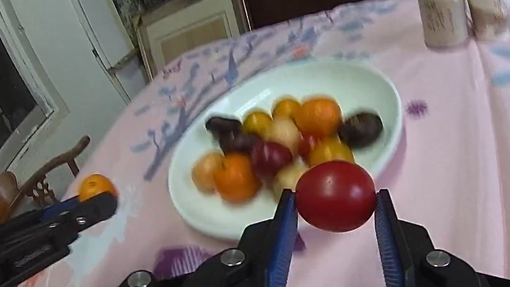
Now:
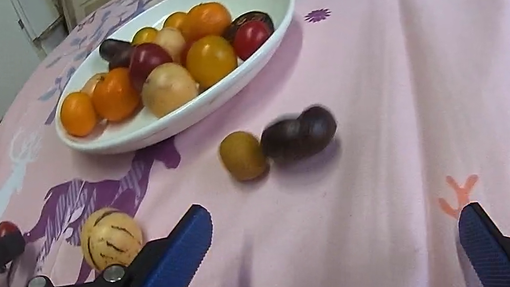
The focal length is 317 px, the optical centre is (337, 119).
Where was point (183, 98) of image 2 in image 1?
hidden
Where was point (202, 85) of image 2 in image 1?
hidden
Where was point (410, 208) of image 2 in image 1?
out of view
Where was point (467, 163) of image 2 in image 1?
out of view
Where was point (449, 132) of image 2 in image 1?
out of view
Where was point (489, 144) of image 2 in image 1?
out of view
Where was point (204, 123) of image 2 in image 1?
hidden
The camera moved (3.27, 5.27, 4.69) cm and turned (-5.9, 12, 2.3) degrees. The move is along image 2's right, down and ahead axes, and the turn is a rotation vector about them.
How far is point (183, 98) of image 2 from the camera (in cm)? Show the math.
Match in image 1: hidden, so can't triangulate
Estimated depth ≈ 18.9 cm
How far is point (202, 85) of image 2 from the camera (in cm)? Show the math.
Match in image 1: hidden, so can't triangulate
Estimated depth ≈ 21.2 cm
